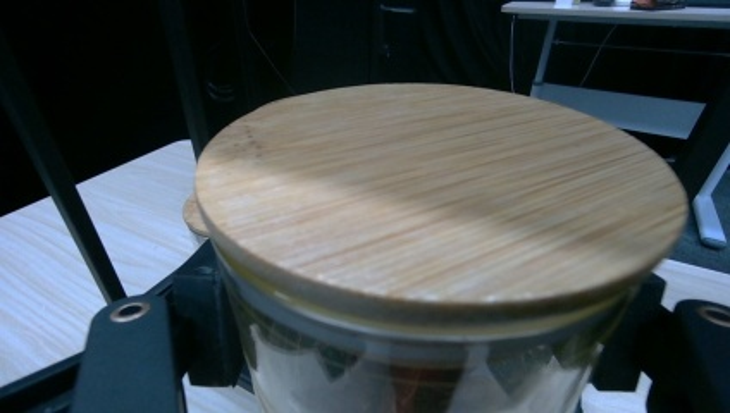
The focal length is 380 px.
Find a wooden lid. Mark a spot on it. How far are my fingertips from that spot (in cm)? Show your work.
Where the fingertips would meet: pixel (394, 228), depth ≈ 11.2 cm
Wooden lid: pixel (433, 203), depth ≈ 5.5 cm
Ahead = object depth - fingertip depth = 5.5 - 11.2 = -5.7 cm
Right of the fingertips ≈ 0.1 cm
Down from the fingertips ≈ -0.7 cm
Straight-line distance = √(ahead² + right² + down²) = √((-5.7)² + 0.1² + (-0.7)²) = 5.7 cm
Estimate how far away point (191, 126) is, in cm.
27.5
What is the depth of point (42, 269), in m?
0.33
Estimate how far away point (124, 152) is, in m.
1.28
